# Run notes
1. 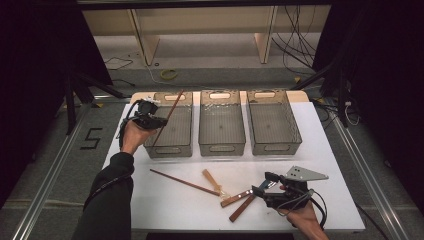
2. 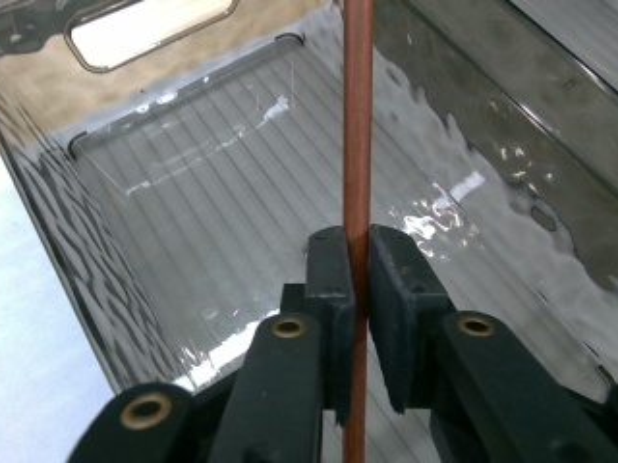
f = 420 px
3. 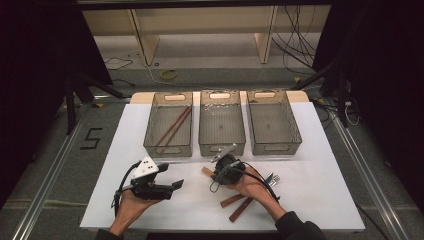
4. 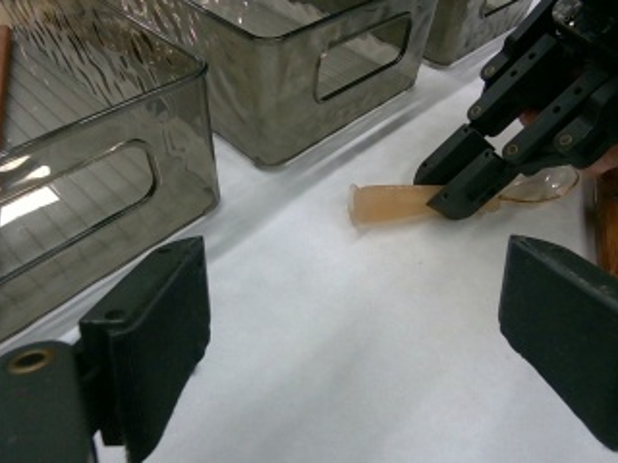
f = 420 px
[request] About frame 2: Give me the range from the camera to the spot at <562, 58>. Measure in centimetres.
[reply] 15.2cm
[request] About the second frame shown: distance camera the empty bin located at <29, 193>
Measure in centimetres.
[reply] 13.3cm
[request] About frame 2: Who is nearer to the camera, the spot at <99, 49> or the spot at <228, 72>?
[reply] The spot at <99, 49>
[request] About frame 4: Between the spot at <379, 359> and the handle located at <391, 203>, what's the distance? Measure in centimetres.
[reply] 8.1cm
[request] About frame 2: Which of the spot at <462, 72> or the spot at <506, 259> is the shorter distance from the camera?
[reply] The spot at <462, 72>
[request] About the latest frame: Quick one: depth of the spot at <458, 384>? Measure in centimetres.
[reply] 16.6cm
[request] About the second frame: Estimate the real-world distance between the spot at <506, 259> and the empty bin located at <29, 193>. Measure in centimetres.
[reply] 19.3cm
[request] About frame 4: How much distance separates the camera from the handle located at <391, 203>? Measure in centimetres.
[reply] 21.5cm
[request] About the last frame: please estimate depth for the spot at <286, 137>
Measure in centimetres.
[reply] 23.0cm
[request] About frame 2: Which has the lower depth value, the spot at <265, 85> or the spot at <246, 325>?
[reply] The spot at <246, 325>
